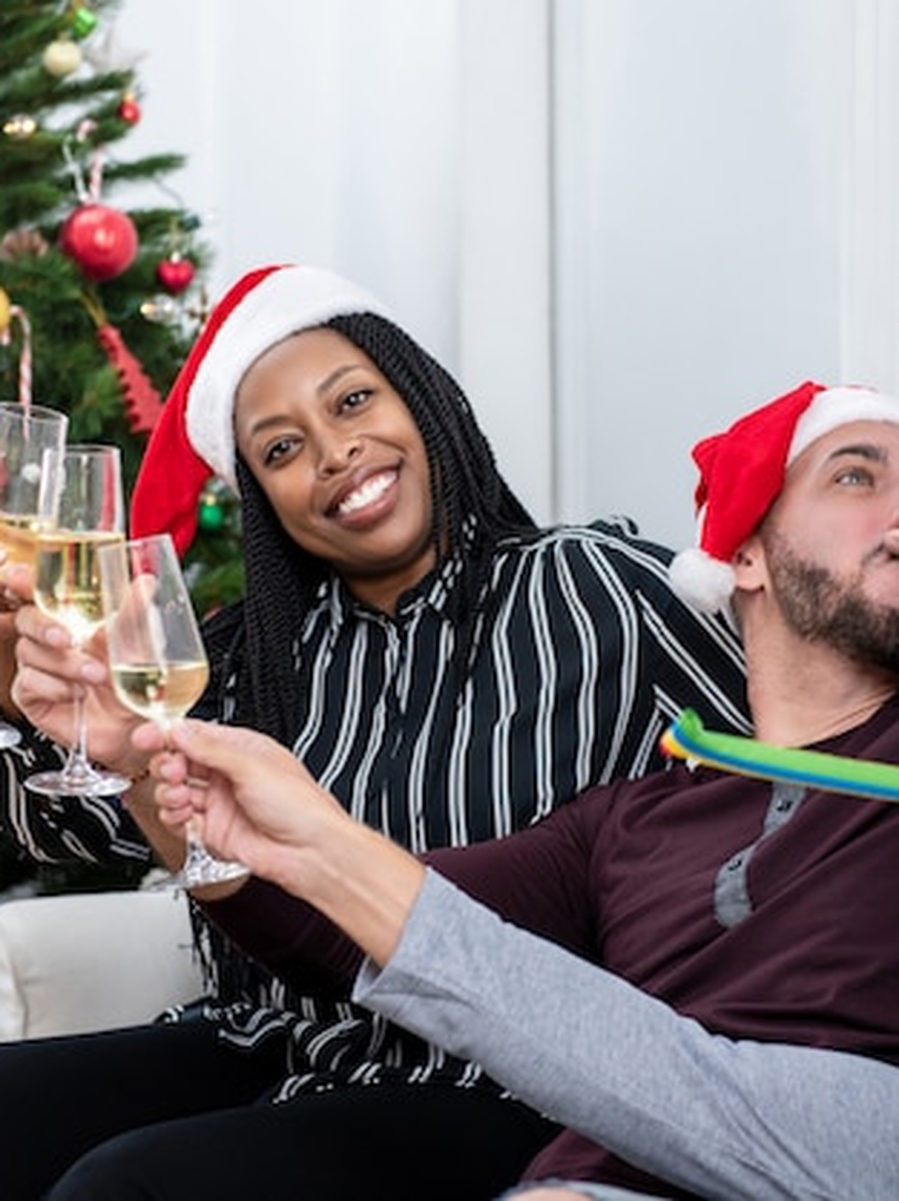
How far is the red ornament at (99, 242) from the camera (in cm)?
355.7
